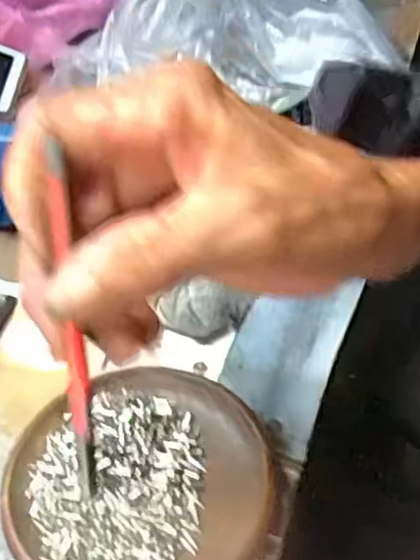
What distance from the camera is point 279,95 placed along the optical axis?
445mm

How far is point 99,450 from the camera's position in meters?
0.296

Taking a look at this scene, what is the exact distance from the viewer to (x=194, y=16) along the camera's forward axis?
1.400ft

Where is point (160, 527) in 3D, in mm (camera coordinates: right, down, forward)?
(-21, 103, 274)

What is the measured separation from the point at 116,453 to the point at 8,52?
360mm

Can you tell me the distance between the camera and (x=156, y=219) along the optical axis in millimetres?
178

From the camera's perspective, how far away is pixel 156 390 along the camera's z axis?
0.317 metres

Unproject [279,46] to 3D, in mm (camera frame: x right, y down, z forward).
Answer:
(42, -144, 446)

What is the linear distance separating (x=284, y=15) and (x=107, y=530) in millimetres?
337

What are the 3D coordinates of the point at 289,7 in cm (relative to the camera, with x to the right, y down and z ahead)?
(4.8, -16.9, 45.2)

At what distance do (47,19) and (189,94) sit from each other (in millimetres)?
416

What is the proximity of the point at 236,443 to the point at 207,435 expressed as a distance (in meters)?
0.015

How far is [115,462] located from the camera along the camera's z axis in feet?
0.969

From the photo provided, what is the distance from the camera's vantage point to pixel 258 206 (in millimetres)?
178

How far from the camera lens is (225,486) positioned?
0.286 meters

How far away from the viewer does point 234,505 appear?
27.9cm
